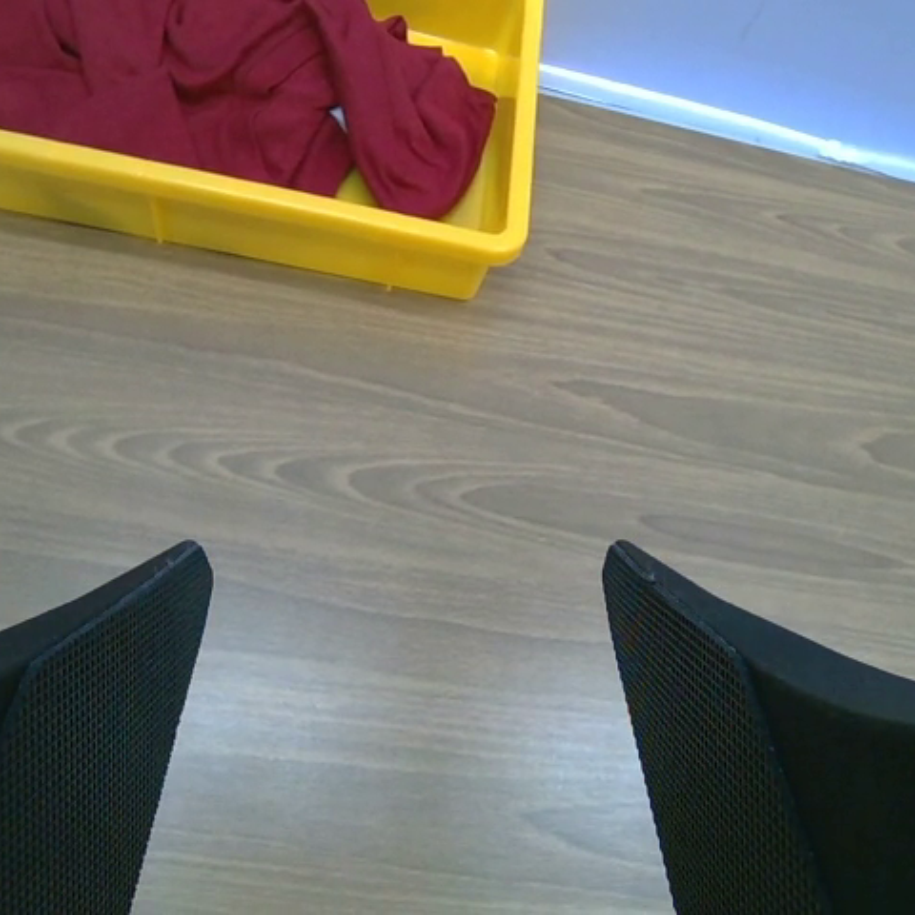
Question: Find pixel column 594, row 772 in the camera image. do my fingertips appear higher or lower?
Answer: Higher.

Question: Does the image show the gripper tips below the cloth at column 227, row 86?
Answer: Yes.

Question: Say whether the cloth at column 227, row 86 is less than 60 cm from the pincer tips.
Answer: Yes.

